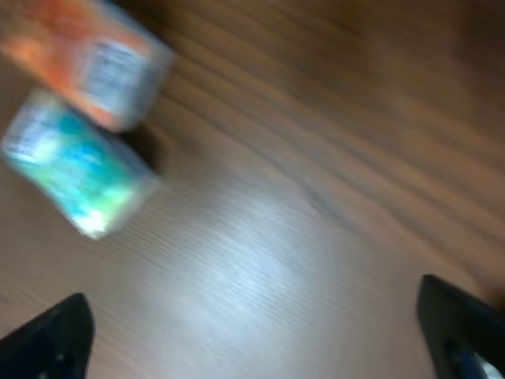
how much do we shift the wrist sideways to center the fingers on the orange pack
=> Left 8.8 cm
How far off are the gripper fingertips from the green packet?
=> ~13.2 cm
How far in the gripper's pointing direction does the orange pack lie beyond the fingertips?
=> ~11.8 cm
